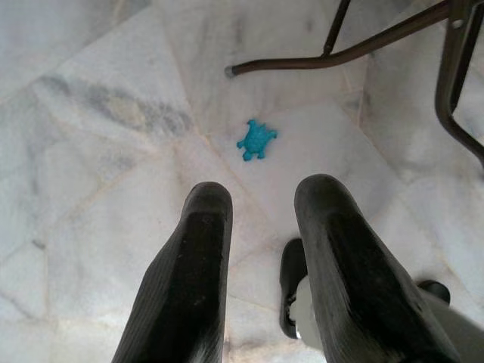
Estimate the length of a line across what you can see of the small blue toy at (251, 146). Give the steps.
Physical span ~ 9.0 cm
Edge pixels: (244, 159), (265, 124)
Span in the image = sqrt((265 - 244)**2 + (159 - 124)**2) = 41 px
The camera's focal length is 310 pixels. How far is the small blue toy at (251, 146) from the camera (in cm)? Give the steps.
Depth = focal length * physical span / span in the image = 310 * 9.0 / 41 = 68.0 cm
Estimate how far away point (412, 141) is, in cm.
69.3
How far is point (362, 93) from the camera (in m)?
0.71
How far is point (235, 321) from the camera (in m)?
0.64
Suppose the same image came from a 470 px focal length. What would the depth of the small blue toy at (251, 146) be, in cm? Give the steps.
Depth = focal length * physical span / span in the image = 470 * 9.0 / 41 = 103.2 cm
